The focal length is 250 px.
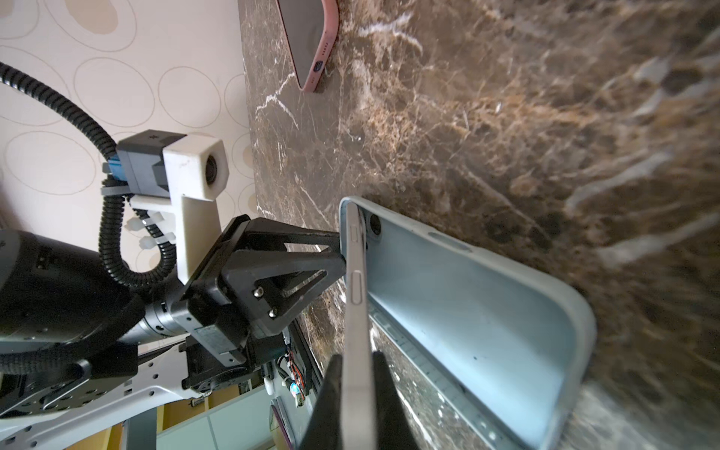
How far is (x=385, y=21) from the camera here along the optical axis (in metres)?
0.134

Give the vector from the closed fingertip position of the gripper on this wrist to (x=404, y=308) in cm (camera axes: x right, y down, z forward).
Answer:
(2.8, -0.2, 6.0)

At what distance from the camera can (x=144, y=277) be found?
0.186 m

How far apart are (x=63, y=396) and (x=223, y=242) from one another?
0.513ft

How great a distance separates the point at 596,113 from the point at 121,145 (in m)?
0.206

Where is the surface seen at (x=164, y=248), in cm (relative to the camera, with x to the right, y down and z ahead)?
(-14.0, 1.7, 18.0)

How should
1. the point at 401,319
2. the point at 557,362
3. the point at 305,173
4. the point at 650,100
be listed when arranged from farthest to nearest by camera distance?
the point at 305,173 → the point at 401,319 → the point at 557,362 → the point at 650,100

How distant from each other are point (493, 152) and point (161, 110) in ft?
2.009

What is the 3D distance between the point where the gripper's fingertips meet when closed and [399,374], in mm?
97

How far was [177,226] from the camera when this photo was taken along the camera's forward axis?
15.5cm

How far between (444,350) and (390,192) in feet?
0.281

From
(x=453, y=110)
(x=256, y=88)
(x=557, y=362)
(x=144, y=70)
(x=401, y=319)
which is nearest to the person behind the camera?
(x=557, y=362)

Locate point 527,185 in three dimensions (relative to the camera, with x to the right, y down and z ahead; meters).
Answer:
(0.058, -0.012, 0.087)

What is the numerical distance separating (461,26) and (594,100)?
2.19 inches

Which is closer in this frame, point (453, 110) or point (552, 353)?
point (552, 353)

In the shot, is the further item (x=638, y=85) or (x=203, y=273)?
(x=203, y=273)

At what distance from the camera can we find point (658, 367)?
0.217 ft

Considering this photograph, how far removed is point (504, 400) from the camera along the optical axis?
0.104 metres

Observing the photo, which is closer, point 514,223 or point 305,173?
point 514,223

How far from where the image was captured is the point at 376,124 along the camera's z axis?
154mm

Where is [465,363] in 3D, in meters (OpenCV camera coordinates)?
(0.050, 0.063, 0.120)

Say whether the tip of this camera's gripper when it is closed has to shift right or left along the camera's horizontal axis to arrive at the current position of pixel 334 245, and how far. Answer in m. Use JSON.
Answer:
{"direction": "left", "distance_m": 0.019}

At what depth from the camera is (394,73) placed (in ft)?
0.439

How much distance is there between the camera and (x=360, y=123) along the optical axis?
0.169 metres

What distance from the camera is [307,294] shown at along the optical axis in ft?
0.614

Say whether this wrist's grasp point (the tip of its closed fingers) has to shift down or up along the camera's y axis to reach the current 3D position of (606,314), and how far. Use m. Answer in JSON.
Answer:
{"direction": "up", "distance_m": 0.025}
